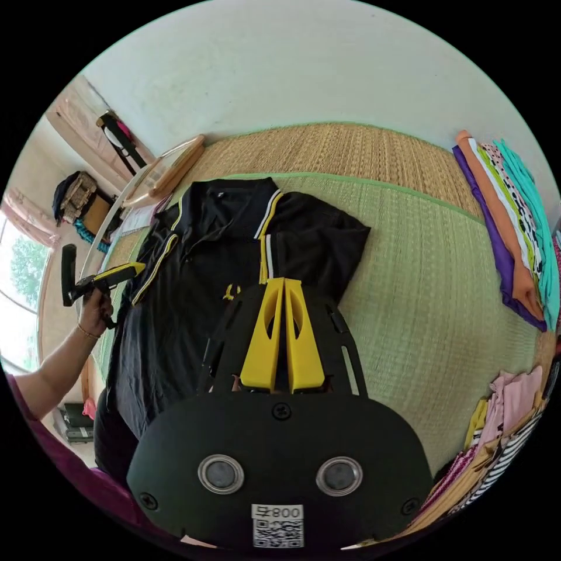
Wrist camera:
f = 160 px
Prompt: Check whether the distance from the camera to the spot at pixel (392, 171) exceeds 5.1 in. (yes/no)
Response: Yes.

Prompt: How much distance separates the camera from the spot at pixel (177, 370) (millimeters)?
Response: Maybe 222 mm.

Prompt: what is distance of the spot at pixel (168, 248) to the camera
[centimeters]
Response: Around 30.4 cm.

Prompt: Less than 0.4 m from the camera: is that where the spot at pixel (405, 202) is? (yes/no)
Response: Yes.

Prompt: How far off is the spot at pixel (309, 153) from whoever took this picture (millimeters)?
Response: Approximately 296 mm.

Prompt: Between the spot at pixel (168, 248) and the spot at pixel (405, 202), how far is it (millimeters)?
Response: Roughly 474 mm.

